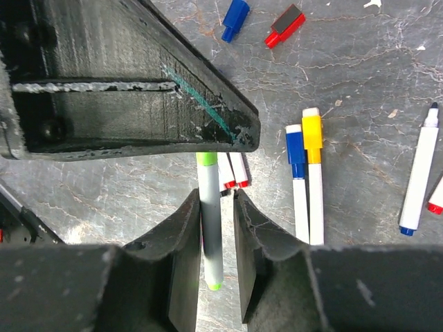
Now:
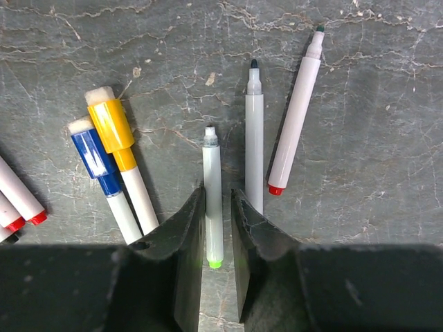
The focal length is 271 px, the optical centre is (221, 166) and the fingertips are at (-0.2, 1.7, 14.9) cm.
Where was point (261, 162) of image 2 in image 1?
[425, 184]
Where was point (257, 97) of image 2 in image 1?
[432, 129]
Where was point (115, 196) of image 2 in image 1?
[300, 180]
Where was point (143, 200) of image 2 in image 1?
[318, 188]
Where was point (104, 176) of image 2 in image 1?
[297, 163]
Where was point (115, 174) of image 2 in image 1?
[304, 165]
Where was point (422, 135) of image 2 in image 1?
out of view
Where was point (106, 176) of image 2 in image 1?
[298, 164]
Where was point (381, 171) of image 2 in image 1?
out of view
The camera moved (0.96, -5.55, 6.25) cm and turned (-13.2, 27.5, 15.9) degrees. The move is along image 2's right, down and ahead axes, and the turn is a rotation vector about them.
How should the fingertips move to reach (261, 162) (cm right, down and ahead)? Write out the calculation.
Same point in image 1: (425, 184)
Lens distortion: small
With the camera's turn undone = (425, 184) rotated by (13.2, -27.5, -15.9) degrees = (260, 92)
Disparity in y = 92 − 162 = -70 px
Pixels from centre = 92 − 166 = -74 px
Depth = (focal length × move down − pixels from centre × move ahead) / disparity = (271 × (-5.55) − (-74) × 6.25) / (-70) = (-1504.05 − (-462.5)) / (-70) = -1041.55 / (-70) = 14.9 cm
Right of the camera = (x − centre x) × depth / focal length = (261 − 221) × 14.9 / 271 = 2.2 cm
Down from the camera = (y − centre y) × depth / focal length = (162 − 166) × 14.9 / 271 = -0.2 cm
From the fingertips = (right, down, depth) − fingertips = (2.2, -0.2, 14.9) − (-0.2, 1.7, 14.9) = (2.4, -1.9, 0.0) cm
If I closed now, would that point be between the fingertips? maybe
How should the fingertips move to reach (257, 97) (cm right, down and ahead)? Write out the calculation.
Same point in image 1: (432, 129)
Lens distortion: small
With the camera's turn undone = (432, 129) rotated by (13.2, -27.5, -15.9) degrees = (257, 42)
Disparity in y = 42 − 97 = -55 px
Pixels from centre = 42 − 166 = -124 px
Depth = (focal length × move down − pixels from centre × move ahead) / disparity = (271 × (-5.55) − (-124) × 6.25) / (-55) = (-1504.05 − (-775)) / (-55) = -729.05 / (-55) = 13.3 cm
Right of the camera = (x − centre x) × depth / focal length = (257 − 221) × 13.3 / 271 = 1.8 cm
Down from the camera = (y − centre y) × depth / focal length = (97 − 166) × 13.3 / 271 = -3.4 cm
From the fingertips = (right, down, depth) − fingertips = (1.8, -3.4, 13.3) − (-0.2, 1.7, 14.9) = (2.0, -5.1, -1.6) cm
If I closed now, would that point be between the fingertips? no
